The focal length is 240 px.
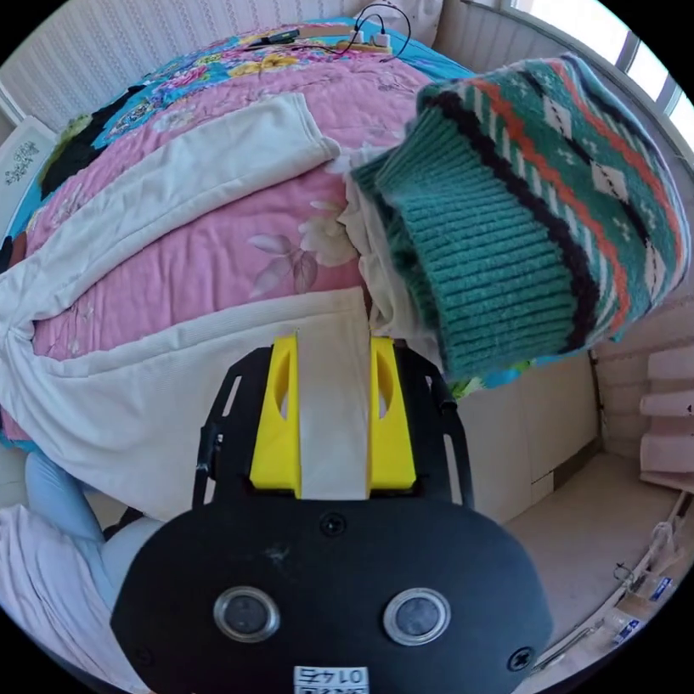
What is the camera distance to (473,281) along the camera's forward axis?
0.116 m

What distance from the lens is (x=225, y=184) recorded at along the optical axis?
21.9 centimetres

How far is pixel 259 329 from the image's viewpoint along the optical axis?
21.1 cm

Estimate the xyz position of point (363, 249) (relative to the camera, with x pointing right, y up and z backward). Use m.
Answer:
(0.016, 0.094, -0.219)

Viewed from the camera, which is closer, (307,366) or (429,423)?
(429,423)

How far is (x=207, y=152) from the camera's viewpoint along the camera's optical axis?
0.240 meters

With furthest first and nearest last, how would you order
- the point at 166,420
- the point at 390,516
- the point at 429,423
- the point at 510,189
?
the point at 166,420 → the point at 510,189 → the point at 429,423 → the point at 390,516

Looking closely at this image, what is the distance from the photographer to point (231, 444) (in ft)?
0.217

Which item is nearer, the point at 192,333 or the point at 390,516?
the point at 390,516

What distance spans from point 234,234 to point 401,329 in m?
0.207

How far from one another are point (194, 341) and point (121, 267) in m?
0.186

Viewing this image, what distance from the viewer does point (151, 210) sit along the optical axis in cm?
22.3

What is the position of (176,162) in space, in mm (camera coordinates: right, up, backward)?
(-261, 285, -239)

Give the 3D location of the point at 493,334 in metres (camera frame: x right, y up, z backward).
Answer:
(0.084, 0.007, -0.122)

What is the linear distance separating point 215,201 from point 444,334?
28.2 cm

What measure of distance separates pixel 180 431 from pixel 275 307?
16.0 cm

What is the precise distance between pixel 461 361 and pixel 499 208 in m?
0.101

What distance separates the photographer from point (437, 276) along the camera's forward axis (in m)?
0.120

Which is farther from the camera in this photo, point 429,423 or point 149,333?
point 149,333

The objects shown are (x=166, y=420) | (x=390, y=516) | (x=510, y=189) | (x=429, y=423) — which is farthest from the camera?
(x=166, y=420)

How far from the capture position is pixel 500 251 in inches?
4.45

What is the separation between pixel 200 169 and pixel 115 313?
22.5 cm

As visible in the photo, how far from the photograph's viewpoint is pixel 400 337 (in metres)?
0.187
